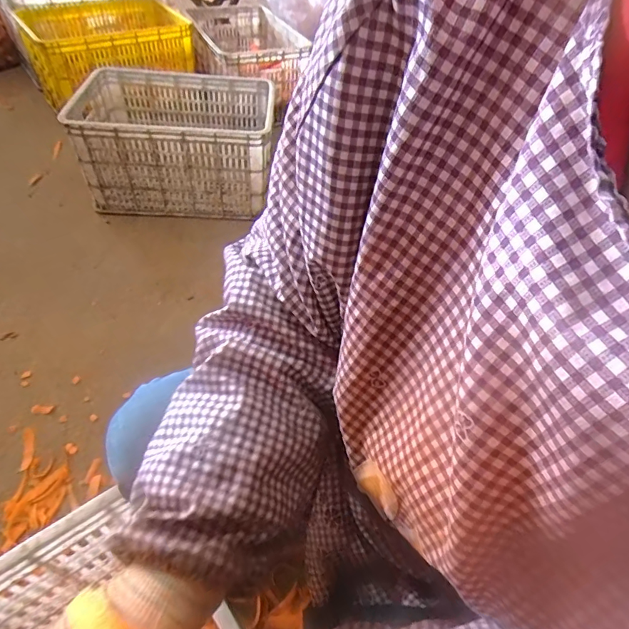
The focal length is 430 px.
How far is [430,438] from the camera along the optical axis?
201 mm

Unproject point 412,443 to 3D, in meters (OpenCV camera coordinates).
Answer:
(0.048, 0.064, 0.212)

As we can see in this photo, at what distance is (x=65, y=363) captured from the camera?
2.910ft

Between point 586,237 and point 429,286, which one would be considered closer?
point 586,237

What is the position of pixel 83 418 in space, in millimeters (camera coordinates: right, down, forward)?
(-435, 197, 806)

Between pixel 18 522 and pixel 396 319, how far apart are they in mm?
769

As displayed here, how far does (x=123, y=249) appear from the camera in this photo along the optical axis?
1.075 meters

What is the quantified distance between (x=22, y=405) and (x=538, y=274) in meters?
0.933

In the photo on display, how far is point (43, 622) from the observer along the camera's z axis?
0.541 m

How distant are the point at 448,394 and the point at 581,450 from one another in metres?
0.069

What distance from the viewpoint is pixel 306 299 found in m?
0.269

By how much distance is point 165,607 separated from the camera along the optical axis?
0.700 ft

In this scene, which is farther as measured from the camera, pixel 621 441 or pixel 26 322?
pixel 26 322

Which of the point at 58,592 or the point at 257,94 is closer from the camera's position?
the point at 58,592

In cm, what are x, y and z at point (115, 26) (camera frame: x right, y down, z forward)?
(-61.3, -88.5, 131.7)

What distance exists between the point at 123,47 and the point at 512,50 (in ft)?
4.459

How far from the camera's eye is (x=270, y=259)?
30.3cm

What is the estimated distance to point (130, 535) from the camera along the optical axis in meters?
0.221

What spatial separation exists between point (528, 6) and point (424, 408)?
0.533 feet

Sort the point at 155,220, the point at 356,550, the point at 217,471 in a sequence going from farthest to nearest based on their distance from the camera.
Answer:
the point at 155,220 → the point at 356,550 → the point at 217,471

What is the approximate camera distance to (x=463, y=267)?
18.4 cm

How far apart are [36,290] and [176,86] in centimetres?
64.7

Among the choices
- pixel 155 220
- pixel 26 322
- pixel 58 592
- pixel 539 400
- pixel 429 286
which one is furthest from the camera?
pixel 155 220
